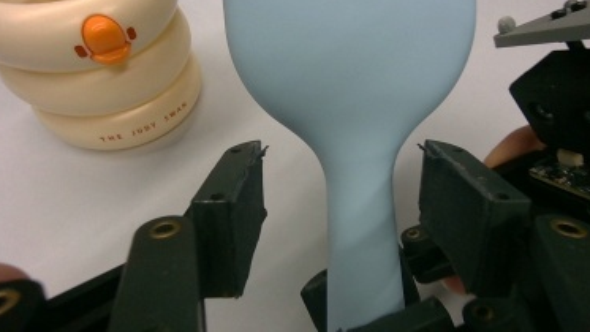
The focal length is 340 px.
> Please work out how wide the orange duck bill is. I need it in millimetres. Reply in plain English.
The orange duck bill measures 16 millimeters across.
> Looking at this photo, what's the depth of the handle (millimetres)? Reply in plain English.
Relative to the camera, the handle sits at a depth of 91 millimeters.
> In this picture, how far from the camera is the orange duck bill (millimetres)? Reply in plain English.
The depth at the orange duck bill is 154 millimeters.
